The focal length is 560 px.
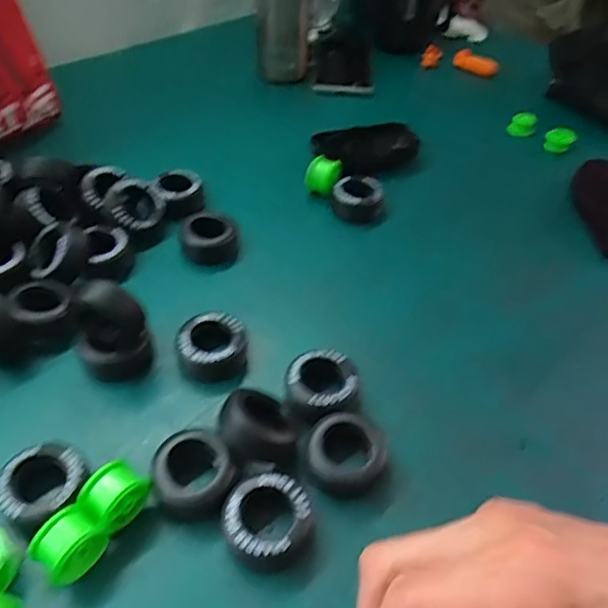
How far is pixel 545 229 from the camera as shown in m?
0.527

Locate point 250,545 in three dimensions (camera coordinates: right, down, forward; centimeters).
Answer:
(-2.8, 12.7, 29.4)

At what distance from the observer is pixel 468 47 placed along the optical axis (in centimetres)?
72.0

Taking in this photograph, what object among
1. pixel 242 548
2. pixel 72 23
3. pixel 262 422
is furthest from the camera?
pixel 72 23

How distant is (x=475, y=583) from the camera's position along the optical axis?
0.195 metres

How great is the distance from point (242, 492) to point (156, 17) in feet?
2.194

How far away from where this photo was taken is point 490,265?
0.525 metres

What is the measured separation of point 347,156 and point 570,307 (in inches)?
10.13

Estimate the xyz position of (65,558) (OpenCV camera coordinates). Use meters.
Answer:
(-0.122, 0.130, 0.285)

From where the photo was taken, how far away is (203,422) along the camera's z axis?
0.369 metres

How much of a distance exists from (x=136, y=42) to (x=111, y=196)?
1.356 feet

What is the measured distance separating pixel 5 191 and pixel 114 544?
281mm

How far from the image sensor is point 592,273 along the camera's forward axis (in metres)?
0.505

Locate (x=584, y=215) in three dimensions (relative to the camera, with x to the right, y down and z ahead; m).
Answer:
(0.264, -0.084, 0.528)

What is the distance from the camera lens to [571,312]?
1.639 ft

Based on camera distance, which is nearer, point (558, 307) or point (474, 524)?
point (474, 524)

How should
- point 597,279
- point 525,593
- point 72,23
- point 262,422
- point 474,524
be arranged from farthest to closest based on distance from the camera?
point 72,23
point 597,279
point 262,422
point 474,524
point 525,593

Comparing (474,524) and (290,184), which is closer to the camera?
(474,524)

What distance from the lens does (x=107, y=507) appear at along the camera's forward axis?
303 mm

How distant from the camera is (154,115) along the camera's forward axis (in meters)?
0.846

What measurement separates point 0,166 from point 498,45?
58.9 cm

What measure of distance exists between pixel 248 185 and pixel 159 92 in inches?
7.32

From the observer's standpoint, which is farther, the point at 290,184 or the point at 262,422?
the point at 290,184
